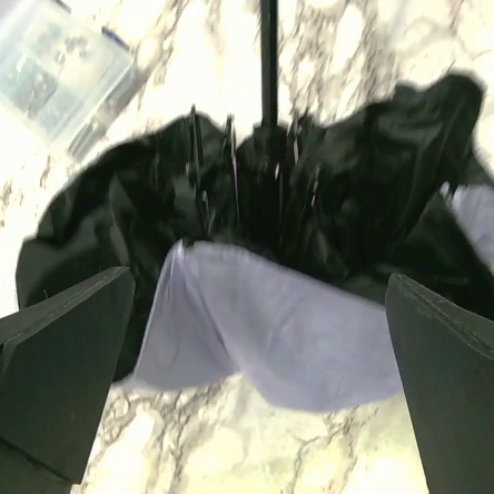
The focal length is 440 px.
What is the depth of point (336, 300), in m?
0.20
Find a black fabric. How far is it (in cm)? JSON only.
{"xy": [361, 215], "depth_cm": 23.1}
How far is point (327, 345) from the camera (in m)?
0.21
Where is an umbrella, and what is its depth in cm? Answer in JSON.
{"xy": [262, 244], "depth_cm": 23.7}
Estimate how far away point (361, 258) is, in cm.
23.2
